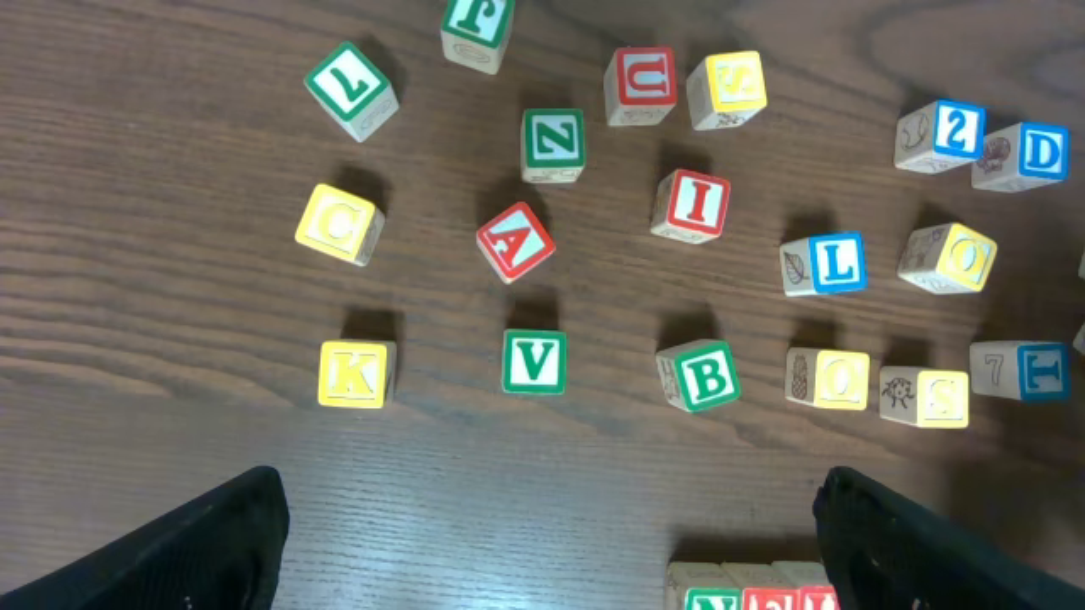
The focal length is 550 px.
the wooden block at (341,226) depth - 10 inches
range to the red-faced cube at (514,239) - 11 inches
